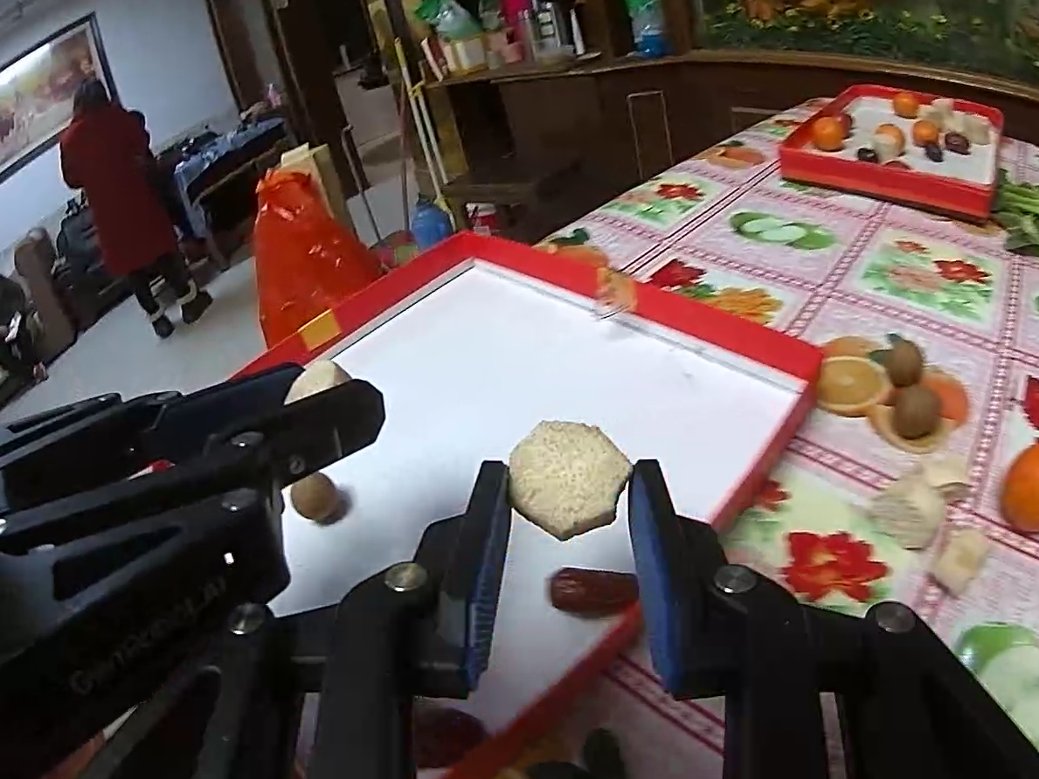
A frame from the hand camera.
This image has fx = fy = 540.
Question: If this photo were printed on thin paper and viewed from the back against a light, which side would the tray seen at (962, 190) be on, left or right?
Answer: left

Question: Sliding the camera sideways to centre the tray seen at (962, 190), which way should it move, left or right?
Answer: right

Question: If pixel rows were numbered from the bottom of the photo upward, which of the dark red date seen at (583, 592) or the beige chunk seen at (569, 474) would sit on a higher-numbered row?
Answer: the beige chunk

